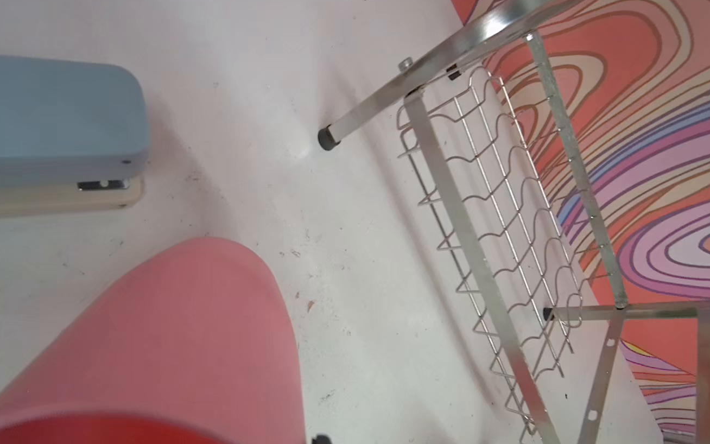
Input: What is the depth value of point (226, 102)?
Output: 23.2cm
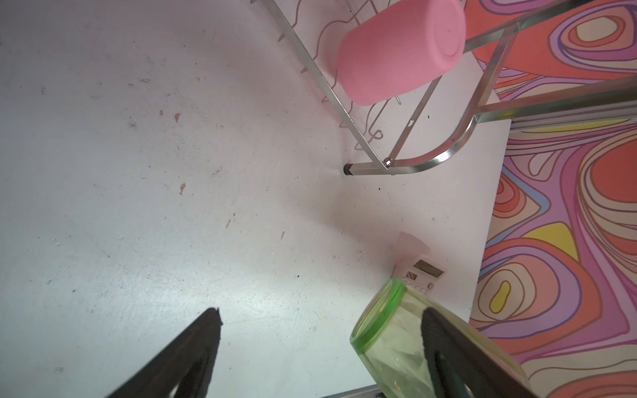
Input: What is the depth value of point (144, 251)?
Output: 20.8cm
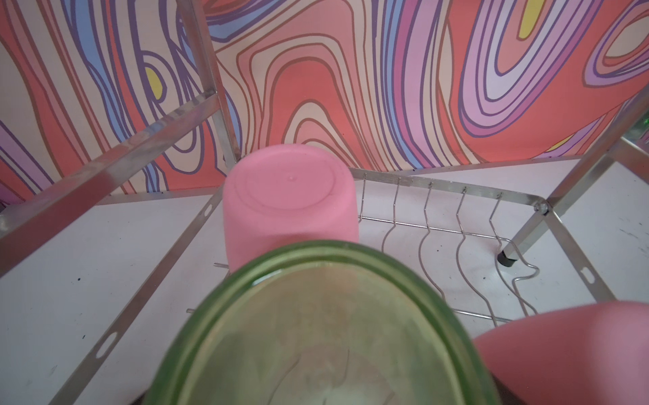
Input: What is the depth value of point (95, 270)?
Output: 23.7cm
